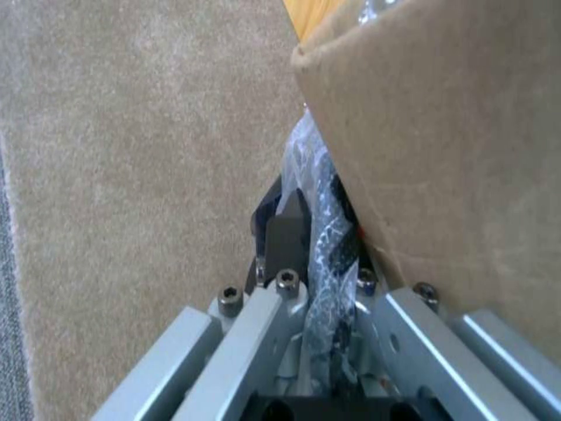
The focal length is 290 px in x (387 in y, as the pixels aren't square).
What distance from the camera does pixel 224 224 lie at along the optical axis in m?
0.470

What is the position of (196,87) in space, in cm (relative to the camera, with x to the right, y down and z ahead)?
(-15.6, -17.3, 52.9)

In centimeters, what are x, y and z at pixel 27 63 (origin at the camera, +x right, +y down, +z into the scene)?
(-40.6, -17.8, 45.3)

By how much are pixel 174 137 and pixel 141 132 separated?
0.174 ft

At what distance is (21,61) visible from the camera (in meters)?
0.451

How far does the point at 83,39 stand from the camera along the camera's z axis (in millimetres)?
493

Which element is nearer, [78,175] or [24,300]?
[24,300]

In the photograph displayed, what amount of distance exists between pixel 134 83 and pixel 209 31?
0.174 metres

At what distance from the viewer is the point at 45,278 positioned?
1.245 ft

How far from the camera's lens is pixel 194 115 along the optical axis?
512mm

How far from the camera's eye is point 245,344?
3.04 inches

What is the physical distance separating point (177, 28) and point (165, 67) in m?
0.080

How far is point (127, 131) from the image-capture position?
46.8 cm

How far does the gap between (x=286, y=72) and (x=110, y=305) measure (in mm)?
454

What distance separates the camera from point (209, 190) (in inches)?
18.87

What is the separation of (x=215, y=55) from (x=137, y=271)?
34.3cm

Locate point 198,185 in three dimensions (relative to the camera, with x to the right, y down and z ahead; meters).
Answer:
(-0.135, -0.032, 0.477)

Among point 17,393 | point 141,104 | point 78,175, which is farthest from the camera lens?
point 141,104

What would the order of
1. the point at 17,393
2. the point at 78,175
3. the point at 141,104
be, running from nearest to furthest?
the point at 17,393 → the point at 78,175 → the point at 141,104

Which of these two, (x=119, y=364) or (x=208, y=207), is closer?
(x=119, y=364)

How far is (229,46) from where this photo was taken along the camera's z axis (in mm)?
579

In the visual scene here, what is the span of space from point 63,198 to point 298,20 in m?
0.527

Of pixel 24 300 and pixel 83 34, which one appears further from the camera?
pixel 83 34
